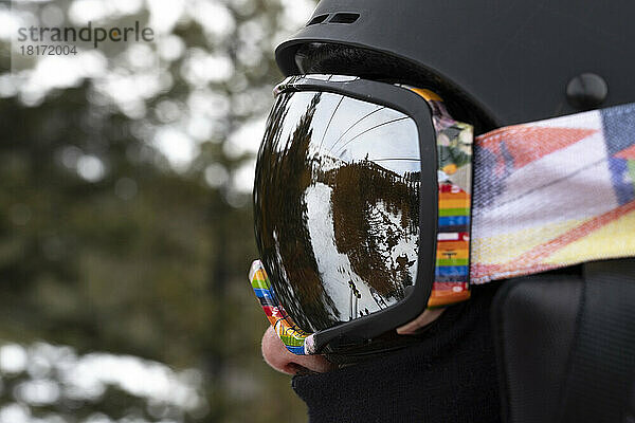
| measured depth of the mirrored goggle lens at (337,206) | 0.571 m |
